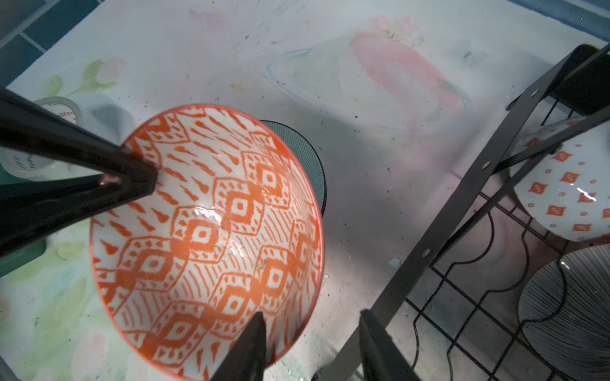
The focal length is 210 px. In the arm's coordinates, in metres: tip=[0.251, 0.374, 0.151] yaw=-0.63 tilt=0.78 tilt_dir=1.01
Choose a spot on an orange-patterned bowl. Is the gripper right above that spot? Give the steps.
Orange-patterned bowl: at (204, 243)
Going straight down, the gripper lands at: (308, 322)
Gap right in the picture ≈ -0.071 m
Gap up in the picture ≈ 0.036 m
Picture right, in the arm's axes = (cos(yaw), sin(yaw)) = (cos(-0.63), sin(-0.63)) = (0.808, -0.589)
Picture up, in the arm's axes = (-sin(yaw), cos(yaw)) = (0.589, 0.808)
Move = gap right × picture right + gap up × picture up = -0.071 × (0.808, -0.589) + 0.036 × (0.589, 0.808) = (-0.036, 0.071) m
Target = tip + move = (0.251, 0.374) + (-0.036, 0.071) = (0.215, 0.445) m
Length of the move = √((-0.036)² + 0.071²) = 0.080 m
Lined up (within 0.02 m)? 0.080 ≥ 0.02, so no
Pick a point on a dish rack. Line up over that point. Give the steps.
Dish rack: at (463, 203)
Going straight down, the gripper lands at: (308, 322)
Gap right in the picture ≈ 0.125 m
Gap up in the picture ≈ 0.070 m
Picture right, in the arm's axes = (cos(yaw), sin(yaw)) = (cos(-0.63), sin(-0.63)) = (0.808, -0.589)
Picture up, in the arm's axes = (-sin(yaw), cos(yaw)) = (0.589, 0.808)
Move = gap right × picture right + gap up × picture up = 0.125 × (0.808, -0.589) + 0.070 × (0.589, 0.808) = (0.142, -0.017) m
Target = tip + move = (0.251, 0.374) + (0.142, -0.017) = (0.393, 0.357) m
Length of the move = √(0.142² + (-0.017)²) = 0.143 m
Lined up before moving (within 0.02 m)? 0.143 ≥ 0.02, so no
